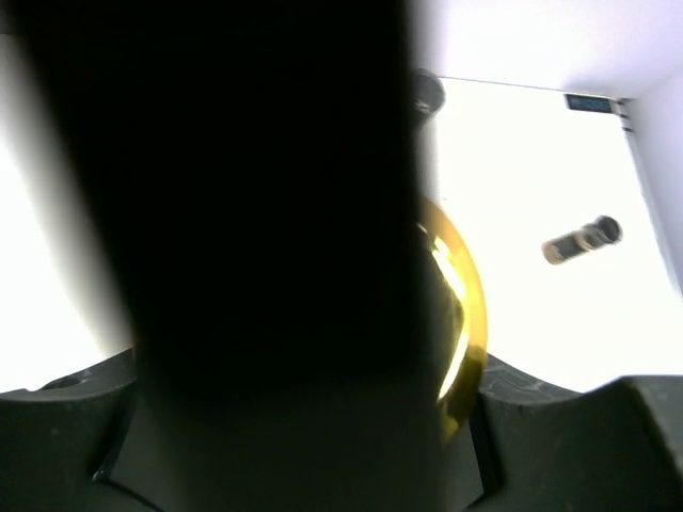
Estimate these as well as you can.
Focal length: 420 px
### Point x=497, y=90 to point x=504, y=214, how far, in cm?
Around 23.3 cm

### What's farther from the viewpoint: point x=497, y=90 or point x=506, y=337?
Point x=497, y=90

### depth from camera for point x=681, y=148
I need it in cm.
Around 73.0 cm

